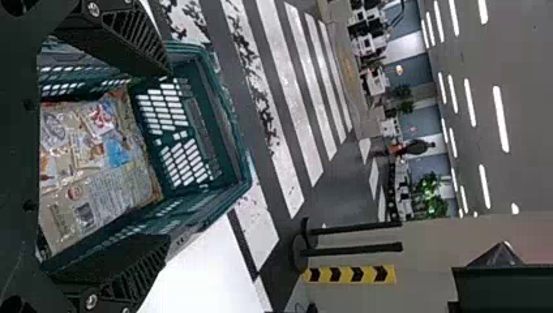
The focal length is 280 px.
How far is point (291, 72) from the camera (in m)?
3.340
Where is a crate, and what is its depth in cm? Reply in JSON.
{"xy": [185, 116], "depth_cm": 40.7}
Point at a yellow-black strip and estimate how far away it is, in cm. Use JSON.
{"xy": [378, 275], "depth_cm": 223.3}
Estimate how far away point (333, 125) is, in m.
4.604
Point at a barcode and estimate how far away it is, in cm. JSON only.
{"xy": [84, 211], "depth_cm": 30.2}
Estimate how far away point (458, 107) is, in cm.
853.4
